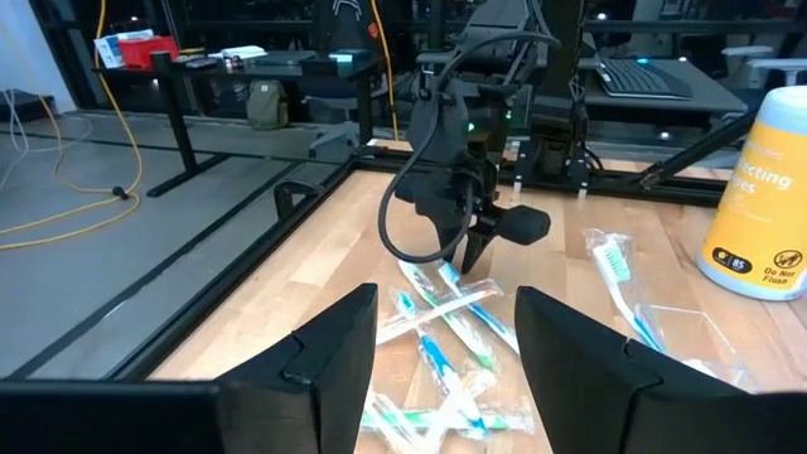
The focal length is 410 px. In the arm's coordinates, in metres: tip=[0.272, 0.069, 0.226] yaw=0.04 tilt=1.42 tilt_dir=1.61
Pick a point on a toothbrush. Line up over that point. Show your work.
Toothbrush: at (449, 378)
Where the gripper would land: below the image
Offset right in the image ≈ 0.029 m
Offset up in the image ≈ 0.179 m
Image right, in the arm's axes = (cos(yaw), sin(yaw)) = (cos(0.04), sin(0.04)) = (0.999, 0.040)
Image up, in the arm's axes = (-sin(yaw), cos(yaw)) = (-0.040, 0.999)
Move = offset right × image right + offset up × image up = 0.029 × (0.999, 0.040) + 0.179 × (-0.040, 0.999) = (0.022, 0.180) m
New position = tip + move = (0.272, 0.069) + (0.022, 0.180) = (0.294, 0.249) m
Length of the move = √(0.022² + 0.180²) = 0.181 m
Lined up before moving (within 0.02 m)? 0.181 ≥ 0.02, so no
